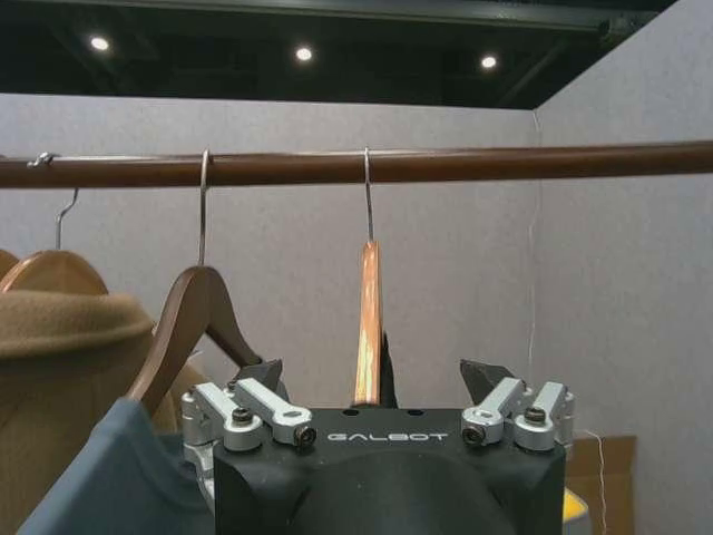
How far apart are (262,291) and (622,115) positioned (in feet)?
4.642

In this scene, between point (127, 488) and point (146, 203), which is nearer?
point (127, 488)

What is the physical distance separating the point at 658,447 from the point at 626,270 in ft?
1.476

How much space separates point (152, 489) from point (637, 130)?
1404 millimetres

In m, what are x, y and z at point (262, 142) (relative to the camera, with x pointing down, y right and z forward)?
(-0.479, -0.332, 1.625)

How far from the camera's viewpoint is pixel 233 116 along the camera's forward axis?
1577 millimetres

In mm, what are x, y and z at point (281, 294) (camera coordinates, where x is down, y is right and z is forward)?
(104, -301, 1876)

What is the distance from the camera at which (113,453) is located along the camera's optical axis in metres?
0.213

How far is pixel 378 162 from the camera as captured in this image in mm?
347

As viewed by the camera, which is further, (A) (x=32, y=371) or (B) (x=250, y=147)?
(B) (x=250, y=147)

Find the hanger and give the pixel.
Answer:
(369, 322)

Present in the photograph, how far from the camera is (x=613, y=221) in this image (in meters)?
1.185

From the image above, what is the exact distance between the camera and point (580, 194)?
1.144m

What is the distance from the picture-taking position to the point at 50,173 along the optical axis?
11.69 inches

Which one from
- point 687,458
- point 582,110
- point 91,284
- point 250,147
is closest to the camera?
point 91,284

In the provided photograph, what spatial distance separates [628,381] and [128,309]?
121.0 cm

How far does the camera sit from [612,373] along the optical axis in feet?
3.588

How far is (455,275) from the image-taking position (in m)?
1.899

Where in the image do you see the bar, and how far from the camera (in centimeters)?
(447, 165), 34.7 centimeters
